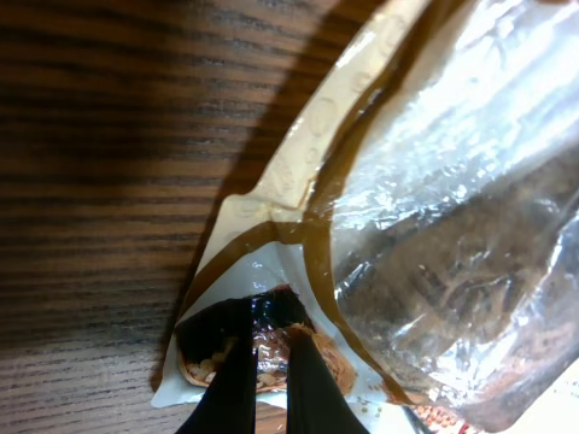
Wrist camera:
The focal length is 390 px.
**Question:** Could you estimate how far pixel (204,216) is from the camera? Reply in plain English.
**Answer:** The scene depth at pixel (204,216) is 7.2 cm.

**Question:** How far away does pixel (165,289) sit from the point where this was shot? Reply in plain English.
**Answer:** Measured from the camera, pixel (165,289) is 7.7 cm away.

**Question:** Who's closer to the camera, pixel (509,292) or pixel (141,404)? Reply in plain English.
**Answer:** Between pixel (509,292) and pixel (141,404), the one more in the foreground is pixel (141,404).

